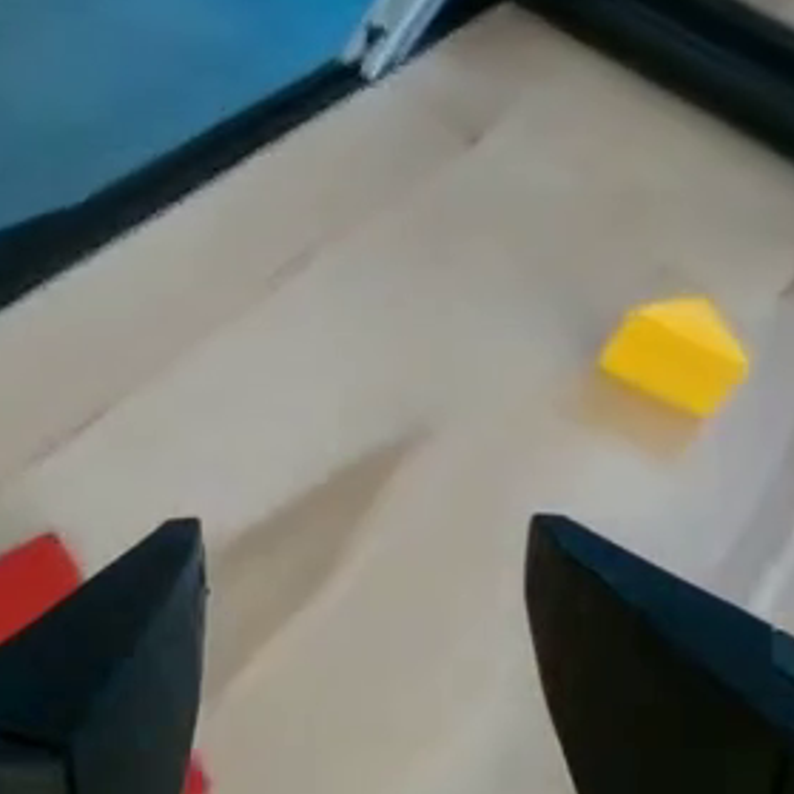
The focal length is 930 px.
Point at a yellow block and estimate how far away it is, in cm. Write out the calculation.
Pixel: (673, 354)
Edges: (628, 310), (721, 402)
Span in the image = sqrt((721 - 628)**2 + (402 - 310)**2) = 131 px
Real span ~ 4.3 cm
Depth = focal length * real span / span in the image = 930 * 4.3 / 131 = 30.5 cm
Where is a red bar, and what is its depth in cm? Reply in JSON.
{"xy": [27, 587], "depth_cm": 23.3}
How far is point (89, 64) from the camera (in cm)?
152.1
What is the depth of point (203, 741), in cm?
22.3
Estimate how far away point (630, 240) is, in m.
0.358
